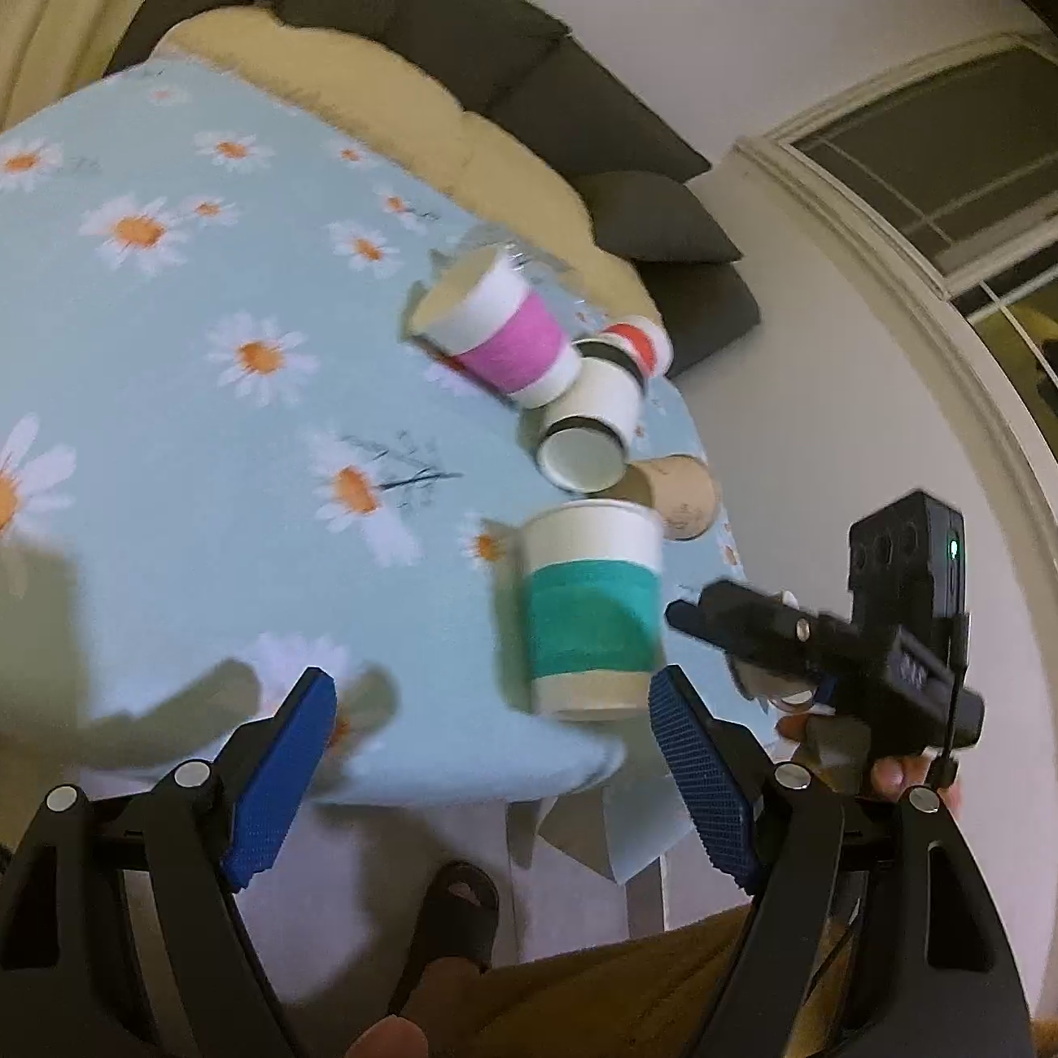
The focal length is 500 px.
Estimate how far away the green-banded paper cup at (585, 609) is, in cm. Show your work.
Physical size ≈ 6.0 cm
Endpoints: (526, 609), (660, 609)
Apparent size = 660 - 526 = 134 px
Depth = focal length × physical size / apparent size = 500 × 6.0 / 134 = 22.4 cm
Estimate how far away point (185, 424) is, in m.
0.158
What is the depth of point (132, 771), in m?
0.109
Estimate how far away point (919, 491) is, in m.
0.179
